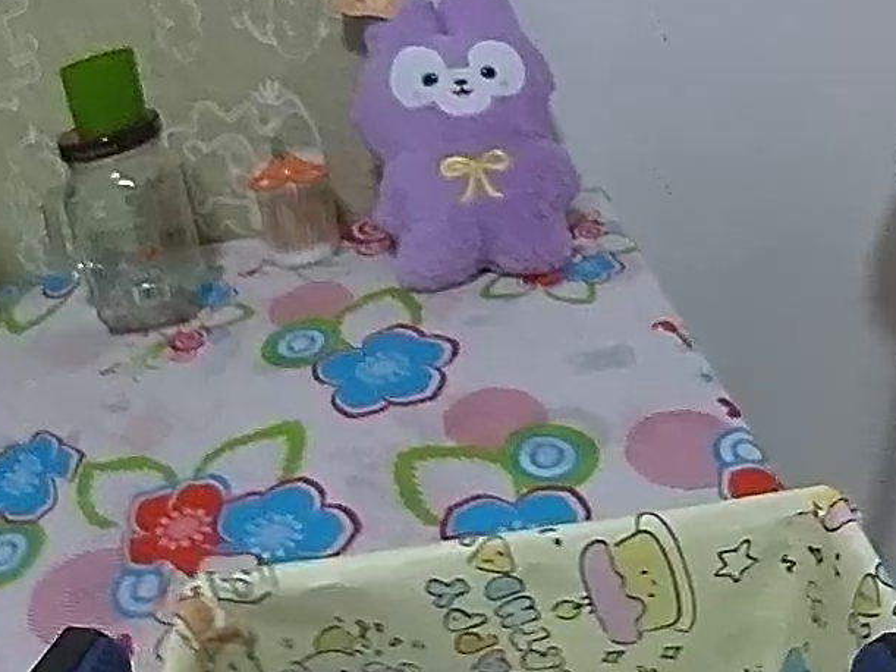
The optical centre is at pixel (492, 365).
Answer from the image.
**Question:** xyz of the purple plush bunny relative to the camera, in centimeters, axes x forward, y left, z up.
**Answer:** (57.1, 2.5, 19.7)

